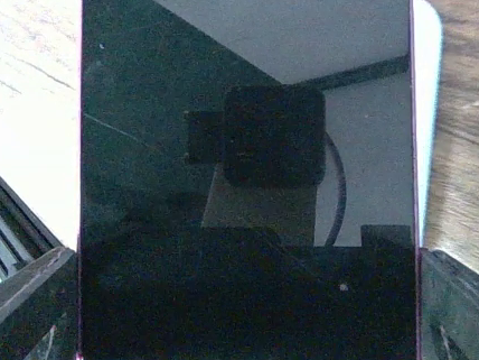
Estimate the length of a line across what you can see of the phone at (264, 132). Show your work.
Physical span ≈ 6.7 cm
Edge pixels: (81, 132), (412, 132)
Span in the image = 412 - 81 = 331 px
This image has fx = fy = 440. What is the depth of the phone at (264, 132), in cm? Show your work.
Distance = focal length × physical span / span in the image = 440 × 6.7 / 331 = 8.9 cm
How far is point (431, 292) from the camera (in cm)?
8.5
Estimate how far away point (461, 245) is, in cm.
14.3
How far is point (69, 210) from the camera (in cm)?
31.9
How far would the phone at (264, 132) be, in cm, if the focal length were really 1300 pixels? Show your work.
Distance = focal length × physical span / span in the image = 1300 × 6.7 / 331 = 26.3 cm
